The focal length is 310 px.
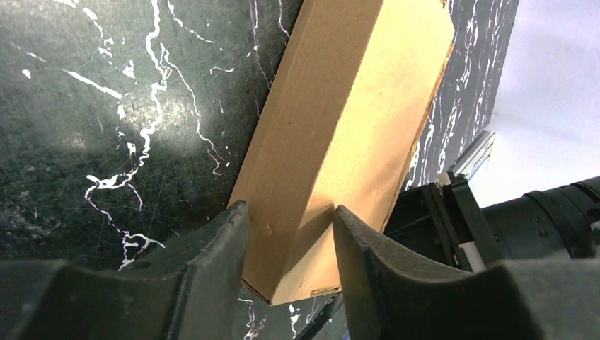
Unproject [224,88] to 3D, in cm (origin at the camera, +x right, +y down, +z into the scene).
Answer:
(-3.3, -4.0, 14.3)

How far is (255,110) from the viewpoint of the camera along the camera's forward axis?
0.16 m

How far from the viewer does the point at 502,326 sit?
0.04 meters

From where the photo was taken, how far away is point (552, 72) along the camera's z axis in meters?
0.55

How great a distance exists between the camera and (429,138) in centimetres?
37.7

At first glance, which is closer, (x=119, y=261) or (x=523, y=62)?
(x=119, y=261)

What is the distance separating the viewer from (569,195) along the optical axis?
0.17 meters

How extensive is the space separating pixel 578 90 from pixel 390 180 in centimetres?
58.9

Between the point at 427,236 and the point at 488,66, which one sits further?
the point at 488,66

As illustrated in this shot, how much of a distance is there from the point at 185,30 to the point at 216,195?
7.8cm

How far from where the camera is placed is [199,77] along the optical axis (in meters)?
0.13

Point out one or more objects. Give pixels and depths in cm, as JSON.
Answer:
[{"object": "box", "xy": [354, 106], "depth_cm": 13.5}]

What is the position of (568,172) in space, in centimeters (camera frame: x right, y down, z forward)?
(55.1, -0.1, 60.6)

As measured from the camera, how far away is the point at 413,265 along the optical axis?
7.4 cm

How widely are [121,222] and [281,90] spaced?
9.2 cm

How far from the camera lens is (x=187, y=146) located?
0.452ft

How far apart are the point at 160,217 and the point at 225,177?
0.04 meters

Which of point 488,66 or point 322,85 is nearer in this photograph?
point 322,85
